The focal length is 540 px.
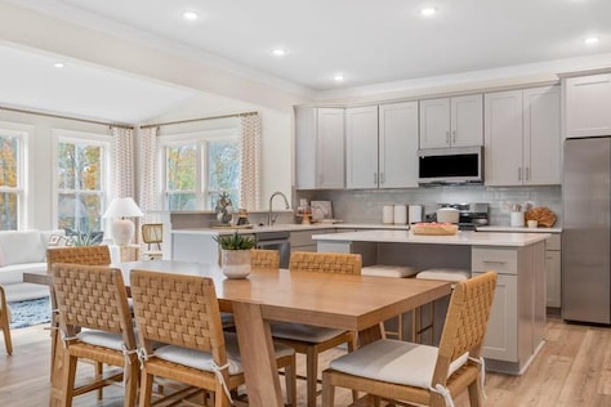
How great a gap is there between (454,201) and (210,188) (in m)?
3.48

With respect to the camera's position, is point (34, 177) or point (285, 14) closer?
point (285, 14)

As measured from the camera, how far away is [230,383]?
2.09 m

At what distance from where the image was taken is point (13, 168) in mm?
7057

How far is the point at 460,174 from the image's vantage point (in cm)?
609

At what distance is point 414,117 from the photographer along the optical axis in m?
6.44

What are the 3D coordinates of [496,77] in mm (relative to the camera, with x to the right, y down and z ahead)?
(2134, -1404, 6186)

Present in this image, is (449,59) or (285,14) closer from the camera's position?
(285,14)

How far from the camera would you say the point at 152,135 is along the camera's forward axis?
834 centimetres

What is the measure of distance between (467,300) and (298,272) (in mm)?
1188

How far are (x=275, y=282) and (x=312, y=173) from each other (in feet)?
14.4

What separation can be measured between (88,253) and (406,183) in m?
4.08

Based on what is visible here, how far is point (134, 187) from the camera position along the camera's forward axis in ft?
27.8

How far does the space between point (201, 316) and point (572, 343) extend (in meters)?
3.63

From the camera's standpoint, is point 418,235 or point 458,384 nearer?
point 458,384

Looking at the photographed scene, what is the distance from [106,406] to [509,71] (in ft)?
17.3

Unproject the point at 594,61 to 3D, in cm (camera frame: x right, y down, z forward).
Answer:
(294, -145, 569)

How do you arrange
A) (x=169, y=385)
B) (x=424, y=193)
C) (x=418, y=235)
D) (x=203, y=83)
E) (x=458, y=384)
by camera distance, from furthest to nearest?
(x=424, y=193) → (x=203, y=83) → (x=418, y=235) → (x=169, y=385) → (x=458, y=384)

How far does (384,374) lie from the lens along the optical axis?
6.67ft

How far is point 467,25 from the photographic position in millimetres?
4694

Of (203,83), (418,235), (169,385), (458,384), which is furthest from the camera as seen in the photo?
(203,83)

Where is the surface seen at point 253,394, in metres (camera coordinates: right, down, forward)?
(-0.20, 0.74, 2.09)

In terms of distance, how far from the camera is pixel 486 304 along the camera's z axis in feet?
7.10
